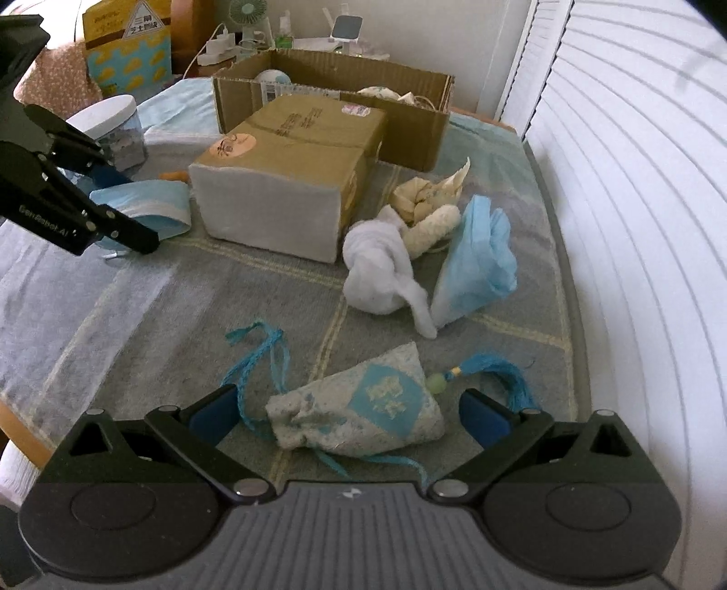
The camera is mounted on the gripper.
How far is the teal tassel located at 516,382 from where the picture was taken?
Approximately 16.3 centimeters.
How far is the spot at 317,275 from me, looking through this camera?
Depth: 20.4 centimeters.
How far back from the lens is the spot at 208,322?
Estimated at 17.6 centimeters.
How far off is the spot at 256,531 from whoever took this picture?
4.2 centimeters.
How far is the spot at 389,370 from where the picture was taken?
The camera is 14.0 centimeters from the spot at 389,370.
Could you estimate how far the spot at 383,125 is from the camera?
Maybe 23.3 centimeters.
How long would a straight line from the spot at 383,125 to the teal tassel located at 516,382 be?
Close to 20.5 centimeters.
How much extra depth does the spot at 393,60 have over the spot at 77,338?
That's about 62.0 centimeters.
